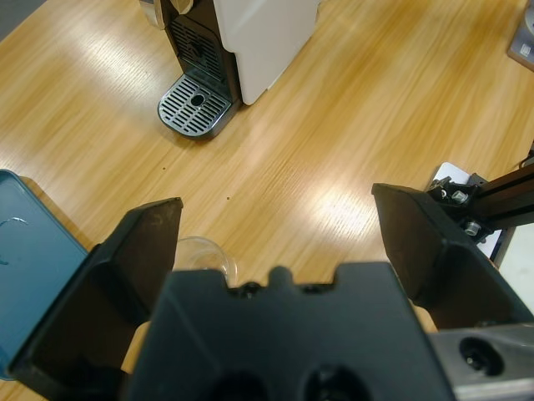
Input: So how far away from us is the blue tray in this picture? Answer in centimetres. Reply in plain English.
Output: From the lens, the blue tray is about 30.6 cm away.
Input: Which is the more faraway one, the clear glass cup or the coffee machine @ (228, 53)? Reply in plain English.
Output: From the camera's viewpoint, the farther of the clear glass cup and the coffee machine @ (228, 53) is the clear glass cup.
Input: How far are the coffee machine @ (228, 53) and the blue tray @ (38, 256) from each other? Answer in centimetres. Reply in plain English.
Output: The direct distance between the coffee machine @ (228, 53) and the blue tray @ (38, 256) works out to 33.5 cm.
